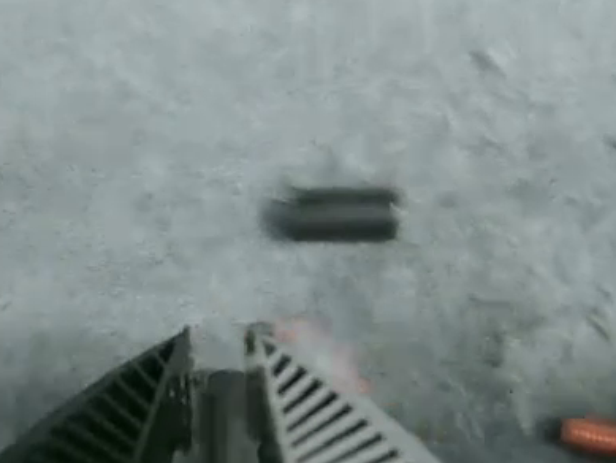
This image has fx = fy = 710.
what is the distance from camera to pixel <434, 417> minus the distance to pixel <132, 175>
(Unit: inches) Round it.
-2
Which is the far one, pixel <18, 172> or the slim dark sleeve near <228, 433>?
pixel <18, 172>
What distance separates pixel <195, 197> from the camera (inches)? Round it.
10
